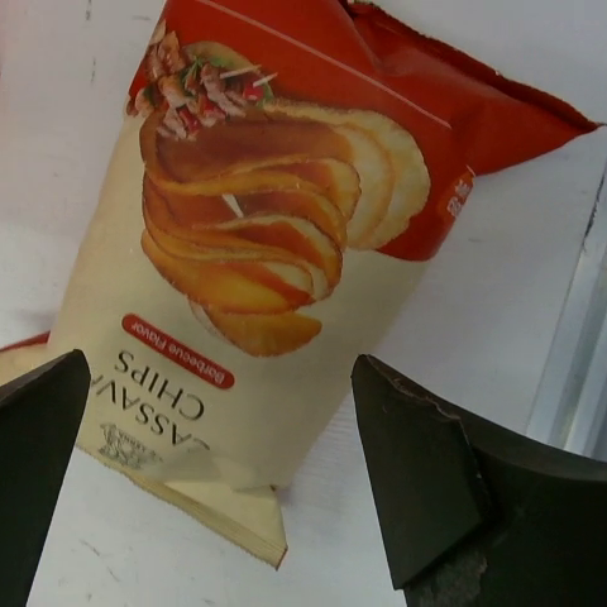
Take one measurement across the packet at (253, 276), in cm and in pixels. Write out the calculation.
Real size ≈ 23.0 cm
Edges: (132, 477), (404, 26)
Apparent size = √((404 - 132)² + (477 - 26)²) = 527 px
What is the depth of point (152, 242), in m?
0.19
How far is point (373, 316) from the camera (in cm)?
19.1
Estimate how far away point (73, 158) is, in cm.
28.5
